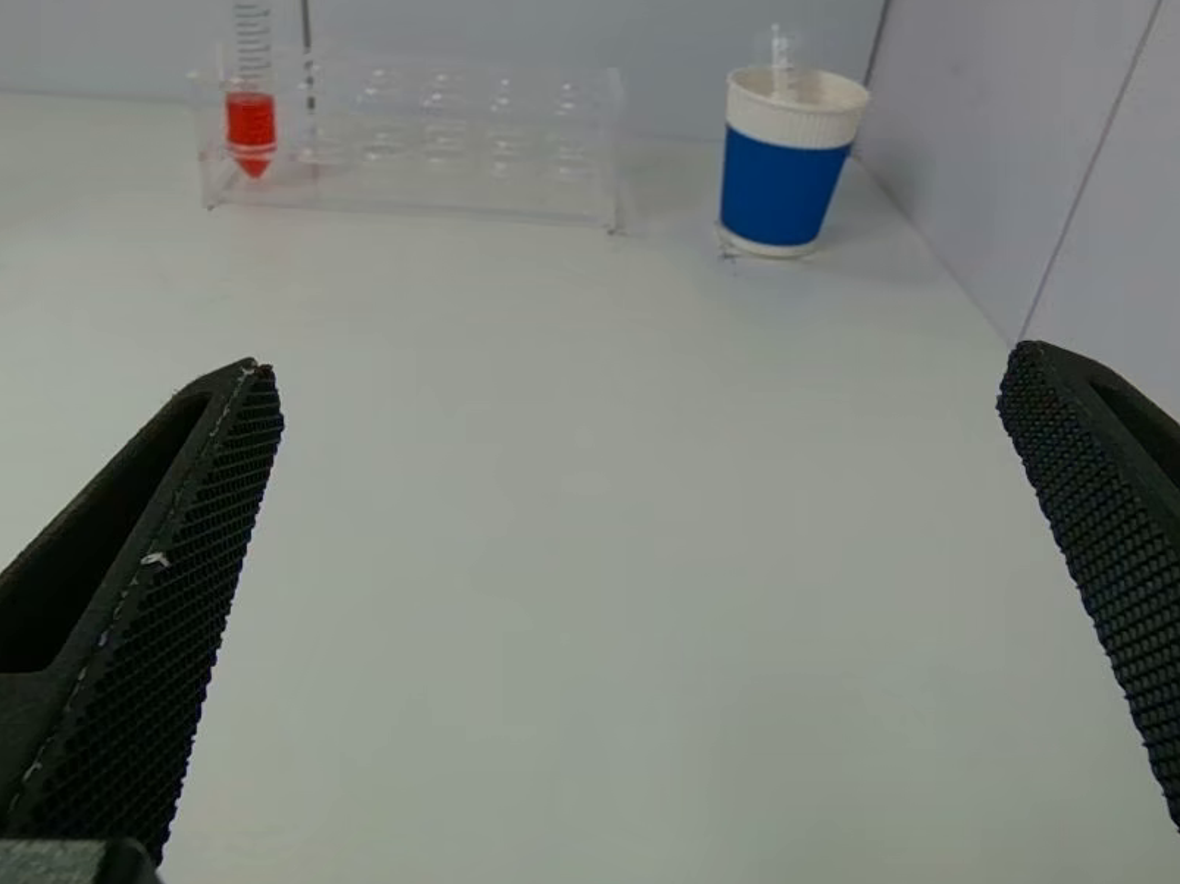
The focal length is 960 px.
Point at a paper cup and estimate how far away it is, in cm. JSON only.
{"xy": [791, 131], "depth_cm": 49.6}
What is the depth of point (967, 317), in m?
0.511
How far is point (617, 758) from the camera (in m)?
0.270
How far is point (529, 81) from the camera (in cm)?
67.1
